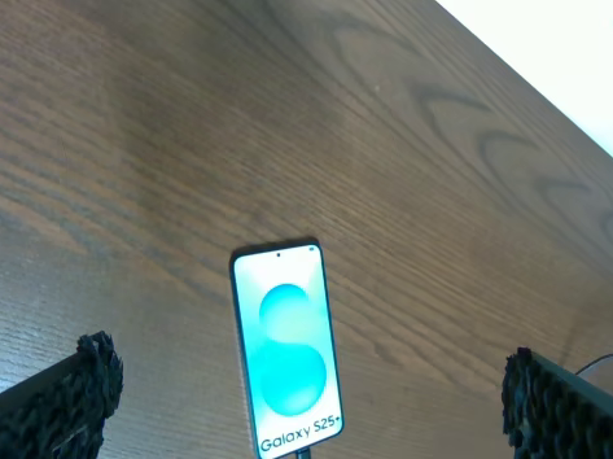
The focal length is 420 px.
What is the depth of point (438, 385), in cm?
40.3
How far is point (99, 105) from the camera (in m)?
0.28
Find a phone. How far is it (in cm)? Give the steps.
Location: (277, 271)
Opposite edges: (242, 354), (333, 342)
Apparent span = √((333 − 242)² + (354 − 342)²) = 92 px
Real span ≈ 7.5 cm
Depth = focal length × real span / apparent span = 420 × 7.5 / 92 = 34.2 cm
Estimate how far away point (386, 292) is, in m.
0.38
